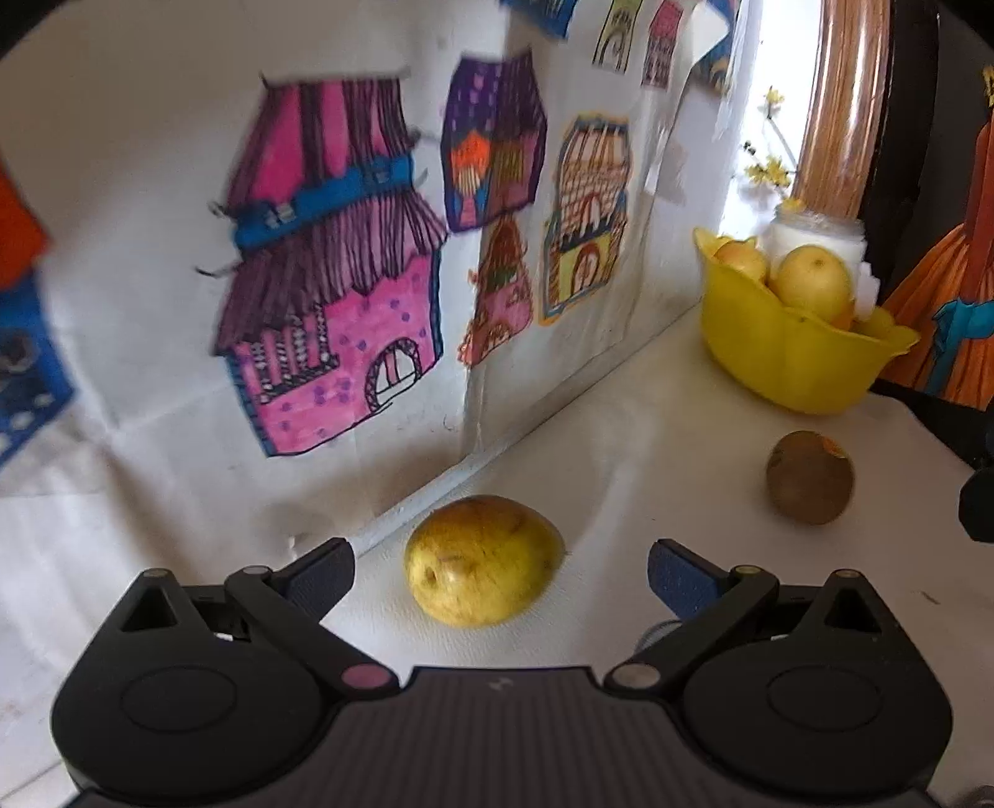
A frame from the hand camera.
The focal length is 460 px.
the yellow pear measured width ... 5.5 cm
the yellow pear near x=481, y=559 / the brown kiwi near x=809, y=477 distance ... 19.6 cm
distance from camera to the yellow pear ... 15.3 cm
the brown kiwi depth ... 22.0 cm
